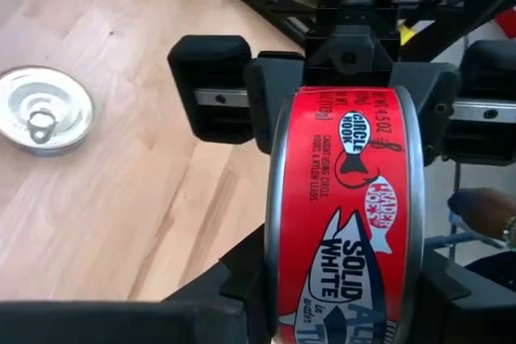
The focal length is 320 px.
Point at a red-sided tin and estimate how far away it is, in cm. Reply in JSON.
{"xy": [346, 197], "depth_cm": 7.0}
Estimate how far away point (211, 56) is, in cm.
15.9
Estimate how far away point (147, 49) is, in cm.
42.3
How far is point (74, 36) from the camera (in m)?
0.374
